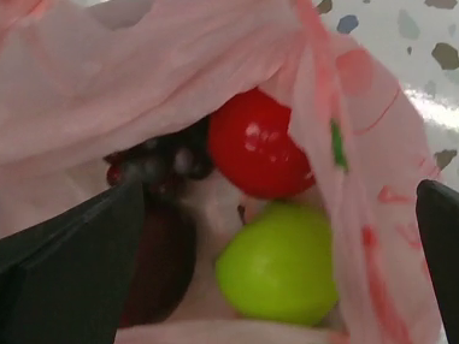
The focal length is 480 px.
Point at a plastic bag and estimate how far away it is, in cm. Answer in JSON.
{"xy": [65, 84], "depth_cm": 26.5}
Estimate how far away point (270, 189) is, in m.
0.279
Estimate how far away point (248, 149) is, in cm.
26.7
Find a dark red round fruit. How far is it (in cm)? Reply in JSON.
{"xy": [253, 152], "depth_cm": 26.7}
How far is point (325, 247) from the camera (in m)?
0.275
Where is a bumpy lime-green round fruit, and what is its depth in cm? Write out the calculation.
Position in the image: (275, 268)
Edges: (271, 320), (287, 203)
Apparent span = √((287 - 271)² + (320 - 203)²) = 118 px
True span ≈ 6.8 cm
Distance = focal length × true span / apparent span = 480 × 6.8 / 118 = 27.7 cm
